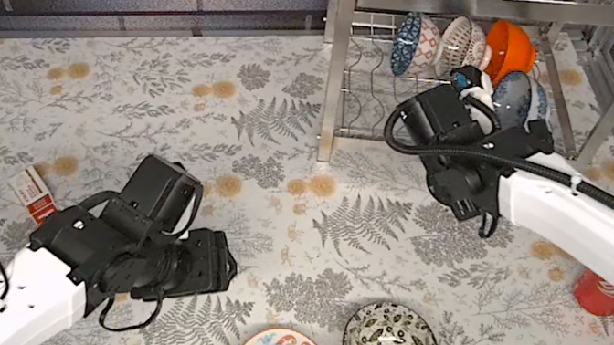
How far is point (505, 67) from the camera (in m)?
1.06
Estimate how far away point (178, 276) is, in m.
0.69
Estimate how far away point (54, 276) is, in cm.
52.9
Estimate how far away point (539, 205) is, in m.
0.57
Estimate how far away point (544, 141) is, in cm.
75.9
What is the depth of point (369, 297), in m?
0.92
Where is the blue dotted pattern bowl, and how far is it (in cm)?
(409, 29), 115.9 cm
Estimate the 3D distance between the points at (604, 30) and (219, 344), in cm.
90.8
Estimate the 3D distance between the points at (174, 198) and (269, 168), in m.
0.43
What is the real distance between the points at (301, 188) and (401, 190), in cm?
15.5
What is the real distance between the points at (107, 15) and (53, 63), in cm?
13.9
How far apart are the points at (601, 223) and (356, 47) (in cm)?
70.7
